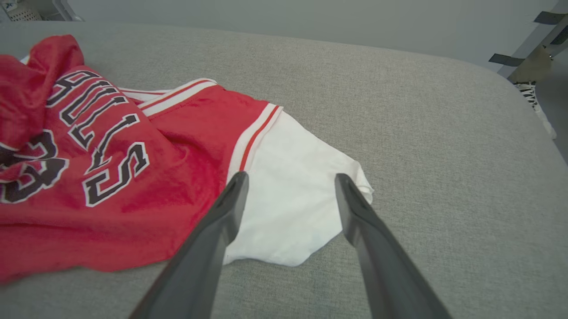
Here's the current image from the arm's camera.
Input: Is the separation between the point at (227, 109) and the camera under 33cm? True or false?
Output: true
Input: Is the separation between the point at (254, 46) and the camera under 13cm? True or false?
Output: false
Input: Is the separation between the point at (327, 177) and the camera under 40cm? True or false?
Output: true
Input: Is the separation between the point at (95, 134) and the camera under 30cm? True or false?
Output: true
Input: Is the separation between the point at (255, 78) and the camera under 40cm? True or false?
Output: true
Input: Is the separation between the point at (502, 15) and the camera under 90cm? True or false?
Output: true
